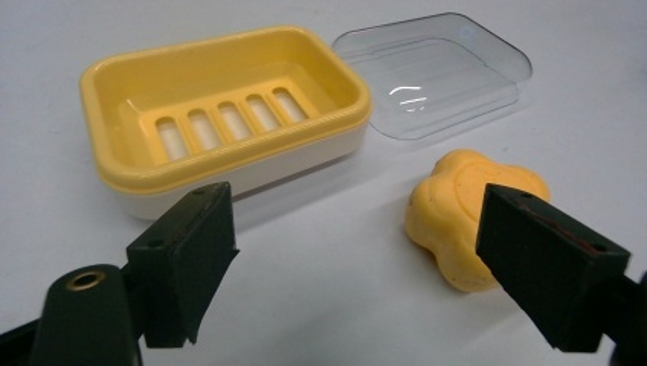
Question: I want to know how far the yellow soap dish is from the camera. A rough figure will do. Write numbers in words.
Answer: eight inches

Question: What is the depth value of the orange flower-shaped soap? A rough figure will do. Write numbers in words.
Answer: five inches

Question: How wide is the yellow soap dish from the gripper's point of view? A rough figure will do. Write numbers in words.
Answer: five inches

